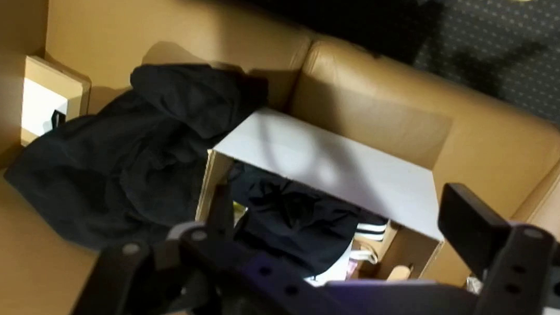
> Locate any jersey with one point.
<296, 218>
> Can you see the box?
yes
